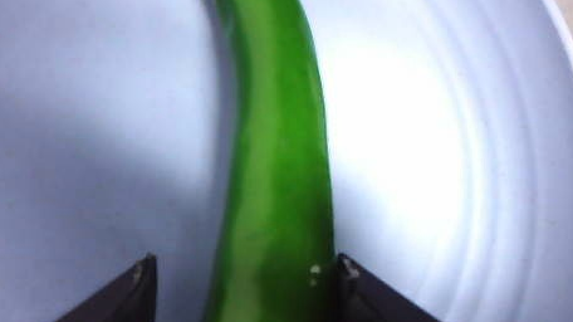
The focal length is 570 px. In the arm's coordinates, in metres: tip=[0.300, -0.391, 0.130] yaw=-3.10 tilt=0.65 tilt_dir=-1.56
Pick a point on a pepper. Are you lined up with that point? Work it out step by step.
Pepper: at (268, 222)
Spot straight below the gripper: (245, 274)
Error right in the image ~ 0.005 m
Error up in the image ~ 0.012 m
Image right, in the arm's axes = (cos(yaw), sin(yaw)) = (cos(-3.10), sin(-3.10)) = (-0.999, -0.042)
Image up, in the arm's axes = (-sin(yaw), cos(yaw)) = (0.042, -0.999)
Move = error right * image right + error up * image up = 0.005 * (-0.999, -0.042) + 0.012 * (0.042, -0.999) = (-0.004, -0.012) m
Target = tip + move = (0.300, -0.391) + (-0.004, -0.012) = (0.296, -0.403) m
Distance to move = sqrt((-0.004)**2 + (-0.012)**2) = 0.013 m
Lined up (within 0.02 m)? 0.013 < 0.02, so yes
